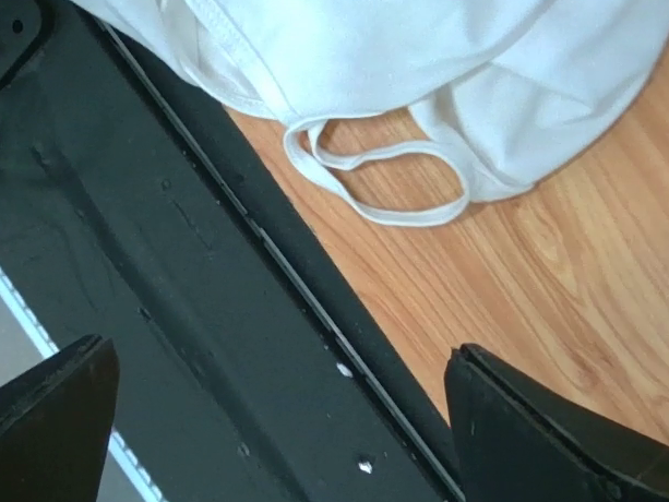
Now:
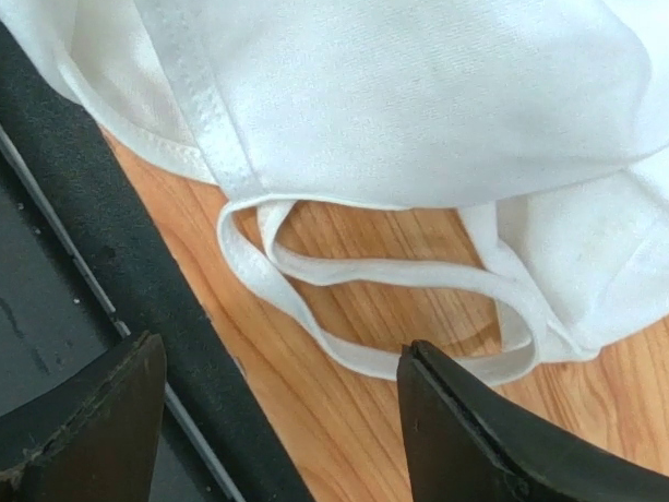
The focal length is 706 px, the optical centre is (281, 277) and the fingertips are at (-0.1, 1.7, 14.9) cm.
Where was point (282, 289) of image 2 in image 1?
[327, 177]
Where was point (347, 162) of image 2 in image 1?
[338, 92]
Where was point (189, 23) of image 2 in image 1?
[235, 32]
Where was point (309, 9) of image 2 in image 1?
[297, 14]
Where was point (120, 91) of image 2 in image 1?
[223, 78]
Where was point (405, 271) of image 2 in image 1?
[387, 150]
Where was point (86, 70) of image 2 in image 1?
[203, 70]
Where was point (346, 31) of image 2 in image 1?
[317, 20]
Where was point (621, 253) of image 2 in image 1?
[516, 117]
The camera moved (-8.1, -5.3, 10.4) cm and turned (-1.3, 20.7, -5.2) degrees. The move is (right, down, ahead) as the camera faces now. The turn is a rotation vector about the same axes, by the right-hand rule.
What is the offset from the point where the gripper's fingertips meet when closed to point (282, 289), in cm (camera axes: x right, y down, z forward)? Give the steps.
In image 1: (327, 177)
Lens distortion: small
Corrected for the turn = (327, 177) rotated by (1.3, -20.7, 5.2) degrees = (76, 149)
Parallax in x = 76 - 282 = -206 px
Pixels from centre = 76 - 281 = -205 px
Depth = (focal length × move right - pixels from centre × move ahead) / parallax = (706 × (-8.1) - (-205) × 10.4) / (-206) = (-5718.6 - (-2132)) / (-206) = -3586.6 / (-206) = 17.4 cm
Right of the camera = (x - centre x) × depth / focal length = (282 - 281) × 17.4 / 706 = 0.0 cm
Down from the camera = (y - centre y) × depth / focal length = (289 - 277) × 17.4 / 706 = 0.3 cm
From the fingertips = (right, down, depth) - fingertips = (0.0, 0.3, 17.4) - (-0.1, 1.7, 14.9) = (0.1, -1.4, 2.5) cm
Is that point where the fingertips would close? no
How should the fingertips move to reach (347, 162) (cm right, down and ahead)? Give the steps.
In image 1: (338, 92)
Lens distortion: small
Corrected for the turn = (338, 92) rotated by (1.3, -20.7, 5.2) degrees = (96, 62)
Parallax in x = 96 - 347 = -251 px
Pixels from centre = 96 - 281 = -185 px
Depth = (focal length × move right - pixels from centre × move ahead) / parallax = (706 × (-8.1) - (-185) × 10.4) / (-251) = (-5718.6 - (-1924)) / (-251) = -3794.6 / (-251) = 15.1 cm
Right of the camera = (x - centre x) × depth / focal length = (347 - 281) × 15.1 / 706 = 1.4 cm
Down from the camera = (y - centre y) × depth / focal length = (162 - 277) × 15.1 / 706 = -2.5 cm
From the fingertips = (right, down, depth) - fingertips = (1.4, -2.5, 15.1) - (-0.1, 1.7, 14.9) = (1.5, -4.2, 0.2) cm
Is that point where the fingertips would close? no
